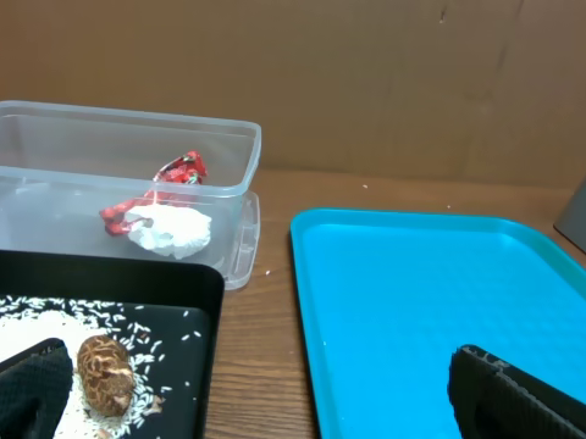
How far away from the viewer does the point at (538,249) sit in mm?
~476 mm

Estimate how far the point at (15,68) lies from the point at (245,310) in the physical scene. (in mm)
~485 mm

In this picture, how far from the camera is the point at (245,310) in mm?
~341 mm

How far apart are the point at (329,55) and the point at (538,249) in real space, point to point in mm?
~354 mm

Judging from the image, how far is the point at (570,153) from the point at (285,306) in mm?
~555 mm

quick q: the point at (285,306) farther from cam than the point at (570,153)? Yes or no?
no

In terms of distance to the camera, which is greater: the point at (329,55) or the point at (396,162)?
the point at (396,162)

